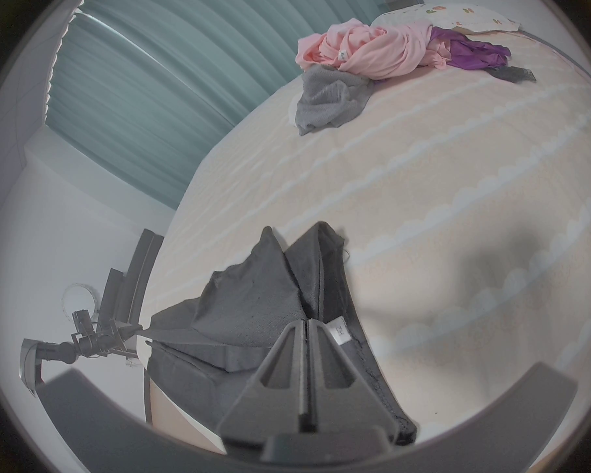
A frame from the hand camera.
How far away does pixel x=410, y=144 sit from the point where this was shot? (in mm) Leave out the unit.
153
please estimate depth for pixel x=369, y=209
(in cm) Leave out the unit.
15.6
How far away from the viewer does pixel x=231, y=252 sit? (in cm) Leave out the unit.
27.6
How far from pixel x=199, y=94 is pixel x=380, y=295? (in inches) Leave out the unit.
68.9
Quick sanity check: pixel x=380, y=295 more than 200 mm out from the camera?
no
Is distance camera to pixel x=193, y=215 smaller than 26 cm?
no
